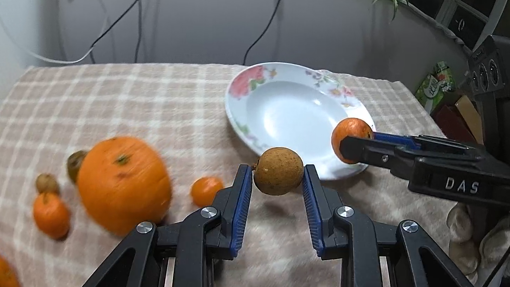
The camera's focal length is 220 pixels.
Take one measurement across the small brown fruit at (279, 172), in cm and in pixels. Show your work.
Actual size ≈ 2.7 cm
Endpoints: (272, 195), (287, 148)
Size in the image = sqrt((287 - 272)^2 + (195 - 148)^2) = 49 px
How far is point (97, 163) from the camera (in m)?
0.100
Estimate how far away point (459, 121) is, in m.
0.609
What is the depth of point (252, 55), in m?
0.497
